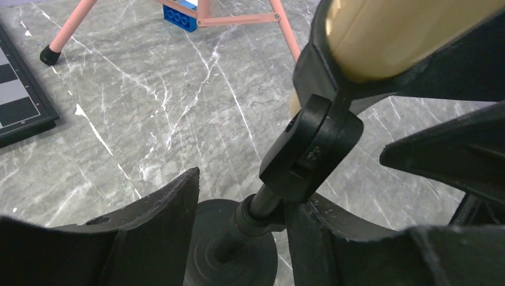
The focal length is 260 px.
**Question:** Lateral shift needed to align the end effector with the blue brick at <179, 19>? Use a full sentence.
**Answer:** The left-right offset of the blue brick at <179, 19> with respect to the end effector is 13.3 cm to the left.

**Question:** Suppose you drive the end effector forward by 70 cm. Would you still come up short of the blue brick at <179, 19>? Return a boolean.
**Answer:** False

